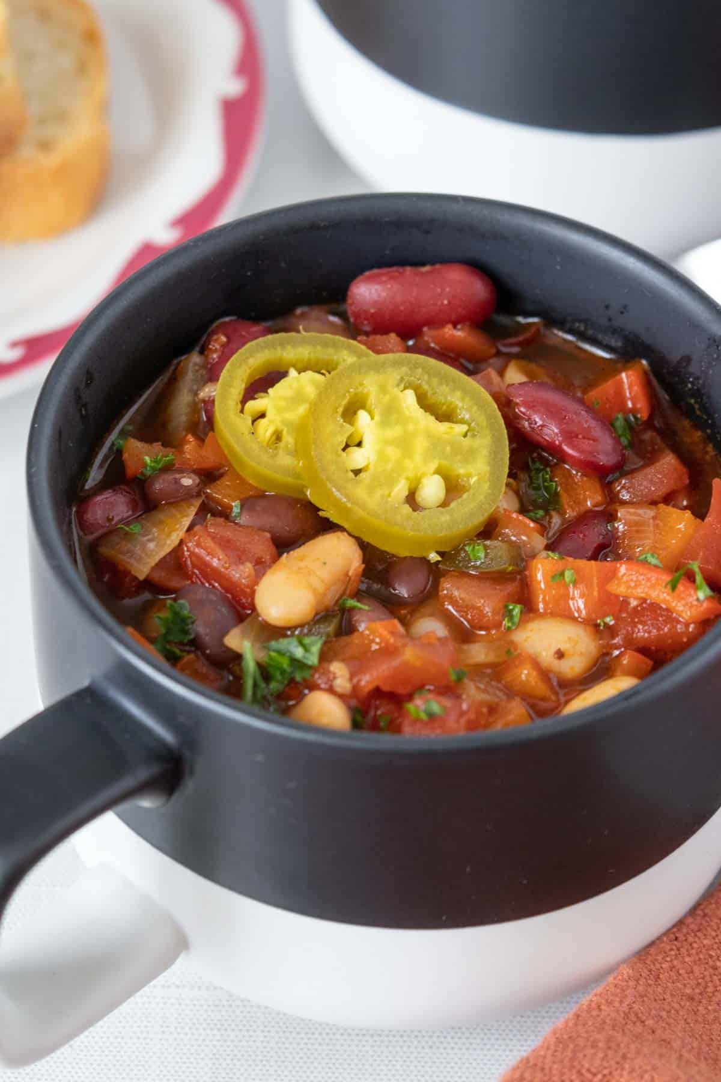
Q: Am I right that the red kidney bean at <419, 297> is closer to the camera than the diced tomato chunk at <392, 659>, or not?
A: no
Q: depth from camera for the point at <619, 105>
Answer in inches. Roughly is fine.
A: 12
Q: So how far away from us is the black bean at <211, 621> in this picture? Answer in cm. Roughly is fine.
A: 24
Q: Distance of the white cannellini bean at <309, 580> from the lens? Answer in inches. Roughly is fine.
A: 10
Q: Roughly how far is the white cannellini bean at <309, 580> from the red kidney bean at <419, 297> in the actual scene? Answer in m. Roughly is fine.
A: 0.05
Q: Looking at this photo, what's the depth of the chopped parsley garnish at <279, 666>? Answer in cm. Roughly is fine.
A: 24
